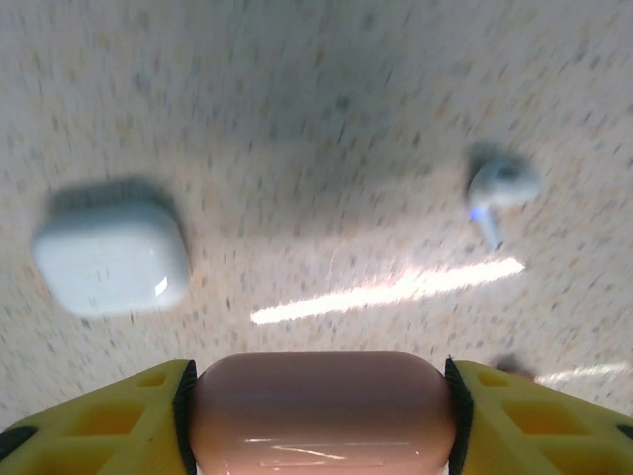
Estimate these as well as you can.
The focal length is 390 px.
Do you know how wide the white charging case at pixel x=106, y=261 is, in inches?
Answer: Close to 2.3 inches.
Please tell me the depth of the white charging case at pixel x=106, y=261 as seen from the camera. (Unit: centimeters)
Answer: The white charging case at pixel x=106, y=261 sits about 14.4 centimeters away.
